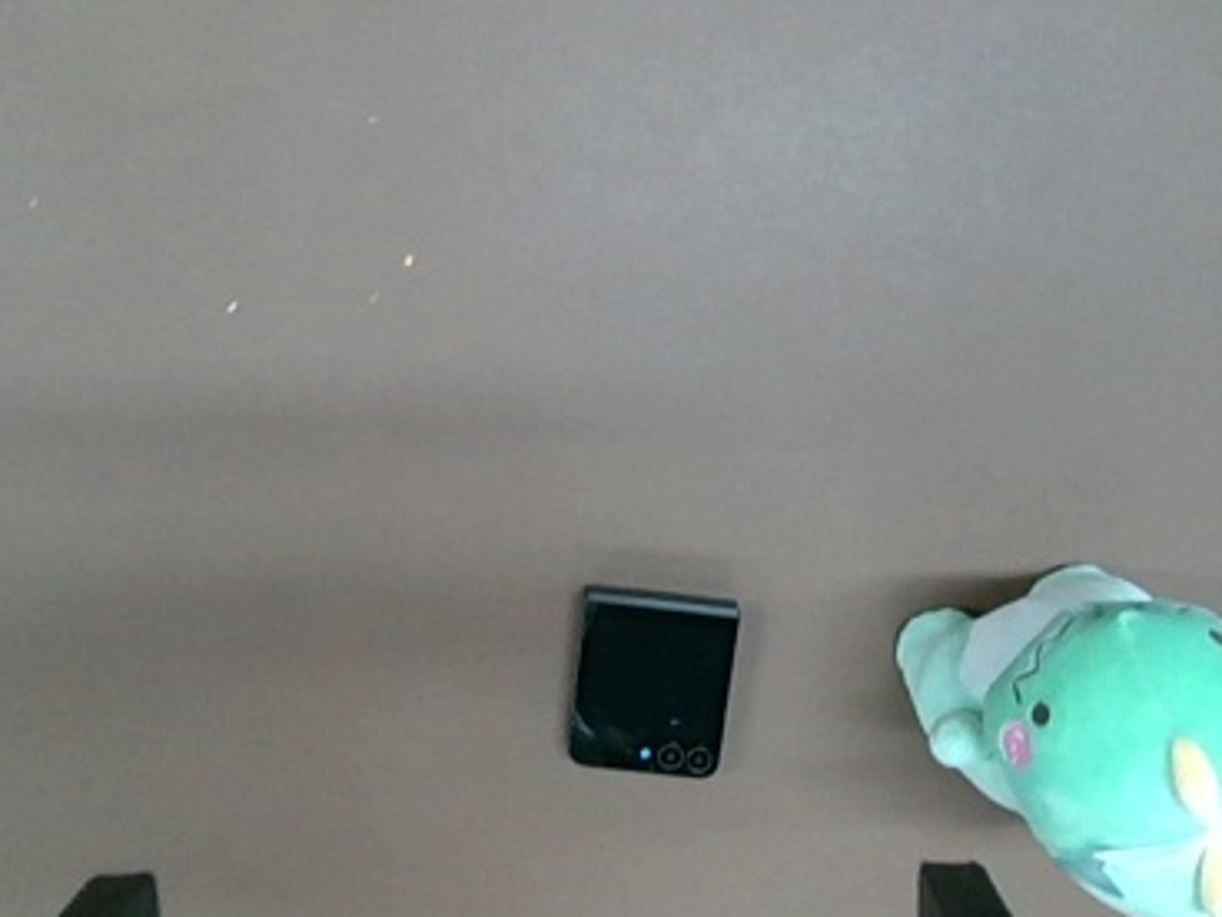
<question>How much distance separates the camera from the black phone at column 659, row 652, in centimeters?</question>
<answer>I'd say 58.9cm.</answer>
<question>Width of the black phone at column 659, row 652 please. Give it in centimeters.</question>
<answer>About 7.0cm across.</answer>
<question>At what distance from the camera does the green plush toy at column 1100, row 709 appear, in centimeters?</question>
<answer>Looks like 43.0cm.</answer>
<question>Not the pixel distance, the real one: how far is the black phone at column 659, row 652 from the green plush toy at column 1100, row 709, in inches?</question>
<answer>That's roughly 8.5in.</answer>
